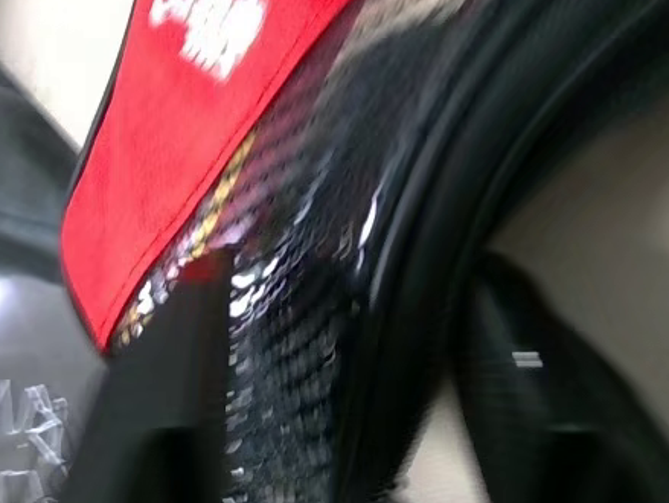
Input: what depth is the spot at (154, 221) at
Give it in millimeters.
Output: 156 millimeters
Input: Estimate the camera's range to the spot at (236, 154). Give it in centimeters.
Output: 11.4 centimeters
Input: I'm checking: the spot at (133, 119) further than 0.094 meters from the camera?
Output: Yes
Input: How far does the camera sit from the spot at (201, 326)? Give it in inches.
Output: 3.0 inches
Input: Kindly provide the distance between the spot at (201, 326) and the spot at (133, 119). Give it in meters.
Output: 0.106 meters
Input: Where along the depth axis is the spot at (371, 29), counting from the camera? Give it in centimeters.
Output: 9.9 centimeters
